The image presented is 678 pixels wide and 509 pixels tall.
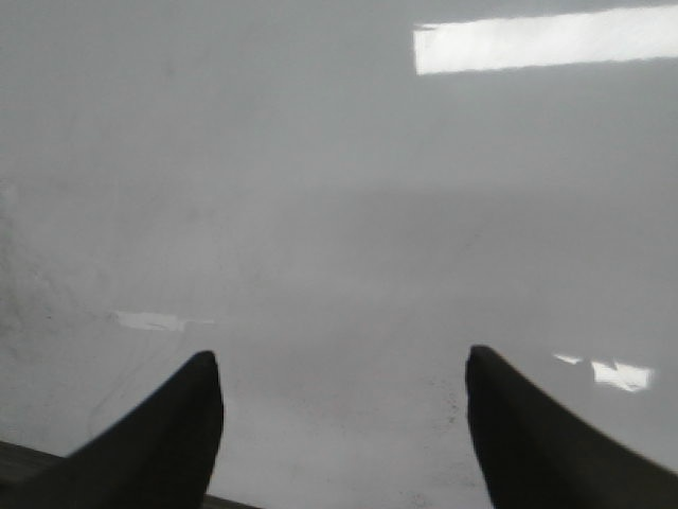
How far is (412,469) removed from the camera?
23.0cm

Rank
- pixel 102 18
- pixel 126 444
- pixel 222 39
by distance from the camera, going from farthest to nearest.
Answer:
pixel 102 18, pixel 222 39, pixel 126 444

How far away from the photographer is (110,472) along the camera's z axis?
71 millimetres

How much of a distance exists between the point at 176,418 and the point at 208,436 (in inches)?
0.78

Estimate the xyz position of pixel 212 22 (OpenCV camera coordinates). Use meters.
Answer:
(-0.068, -0.115, 0.273)

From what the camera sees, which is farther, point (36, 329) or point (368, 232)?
point (36, 329)

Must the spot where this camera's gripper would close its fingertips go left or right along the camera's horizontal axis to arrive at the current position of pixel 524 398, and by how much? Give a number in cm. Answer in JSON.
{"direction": "right", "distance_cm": 3.1}

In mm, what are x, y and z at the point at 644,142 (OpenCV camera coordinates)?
(121, -41, 211)

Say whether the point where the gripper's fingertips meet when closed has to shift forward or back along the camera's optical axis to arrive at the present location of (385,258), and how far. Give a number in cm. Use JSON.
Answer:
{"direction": "forward", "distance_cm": 12.2}

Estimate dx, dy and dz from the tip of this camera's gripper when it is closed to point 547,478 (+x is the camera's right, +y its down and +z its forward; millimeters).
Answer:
(29, 3, -41)

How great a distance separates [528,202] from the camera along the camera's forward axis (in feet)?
0.728

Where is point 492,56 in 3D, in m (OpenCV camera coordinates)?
(0.066, -0.082, 0.230)

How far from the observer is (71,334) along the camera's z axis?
0.942 ft

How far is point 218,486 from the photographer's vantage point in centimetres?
25.6

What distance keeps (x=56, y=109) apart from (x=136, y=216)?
0.274 feet

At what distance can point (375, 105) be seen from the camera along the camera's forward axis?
245 mm

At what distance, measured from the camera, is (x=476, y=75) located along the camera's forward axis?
232 millimetres

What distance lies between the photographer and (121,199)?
284 millimetres

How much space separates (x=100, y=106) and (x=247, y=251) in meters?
0.122

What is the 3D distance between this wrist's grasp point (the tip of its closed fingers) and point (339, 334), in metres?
0.127

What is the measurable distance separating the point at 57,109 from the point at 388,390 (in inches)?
9.51

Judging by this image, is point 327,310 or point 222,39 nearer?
point 327,310

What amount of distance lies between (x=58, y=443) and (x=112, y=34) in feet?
0.741

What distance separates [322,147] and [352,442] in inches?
5.47

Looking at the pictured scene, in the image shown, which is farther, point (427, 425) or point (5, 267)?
point (5, 267)

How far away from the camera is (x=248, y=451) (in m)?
0.253

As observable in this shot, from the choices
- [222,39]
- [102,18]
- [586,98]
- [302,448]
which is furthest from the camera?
[102,18]
